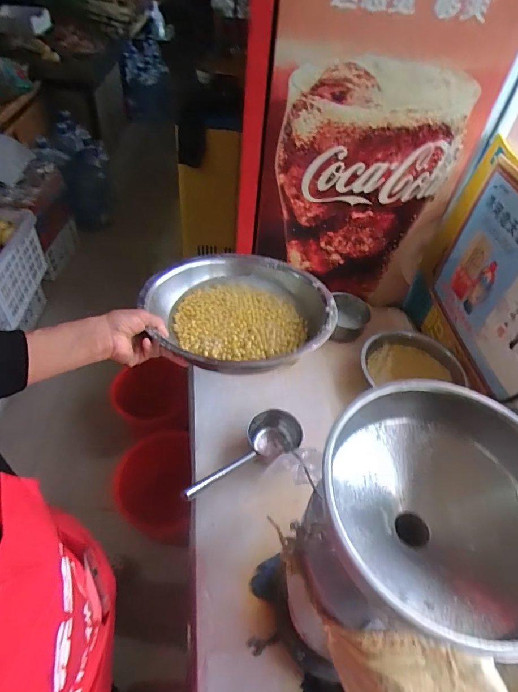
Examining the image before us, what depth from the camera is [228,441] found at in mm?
1068

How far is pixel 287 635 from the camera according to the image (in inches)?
31.10

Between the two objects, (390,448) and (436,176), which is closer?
(390,448)

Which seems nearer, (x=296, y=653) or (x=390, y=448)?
(x=390, y=448)

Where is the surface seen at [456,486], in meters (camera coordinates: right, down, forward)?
(0.239, 0.170, 0.479)

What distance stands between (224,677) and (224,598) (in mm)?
129

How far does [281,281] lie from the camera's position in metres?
0.764

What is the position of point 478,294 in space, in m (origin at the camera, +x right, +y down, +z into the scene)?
(0.676, -0.159, 1.217)

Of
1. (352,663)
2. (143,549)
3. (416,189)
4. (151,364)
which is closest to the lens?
(352,663)

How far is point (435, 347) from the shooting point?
1258 mm

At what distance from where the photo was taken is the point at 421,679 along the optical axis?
1.352 ft

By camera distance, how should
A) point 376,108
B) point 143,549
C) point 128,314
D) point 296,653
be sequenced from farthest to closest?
point 143,549, point 376,108, point 296,653, point 128,314

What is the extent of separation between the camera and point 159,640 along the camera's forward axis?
3.858 feet

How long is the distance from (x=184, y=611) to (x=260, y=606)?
525 millimetres

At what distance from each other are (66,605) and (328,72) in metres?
1.140

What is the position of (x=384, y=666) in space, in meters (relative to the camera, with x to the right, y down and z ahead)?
(0.132, 0.337, 0.416)

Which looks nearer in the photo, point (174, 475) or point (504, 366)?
point (504, 366)

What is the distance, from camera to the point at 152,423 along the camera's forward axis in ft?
4.547

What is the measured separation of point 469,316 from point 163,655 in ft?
4.529

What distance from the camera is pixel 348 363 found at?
51.90 inches

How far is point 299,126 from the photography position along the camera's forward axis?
105.6 centimetres

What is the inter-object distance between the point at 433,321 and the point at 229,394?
81.3 centimetres

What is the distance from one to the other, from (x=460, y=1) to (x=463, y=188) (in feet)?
1.731
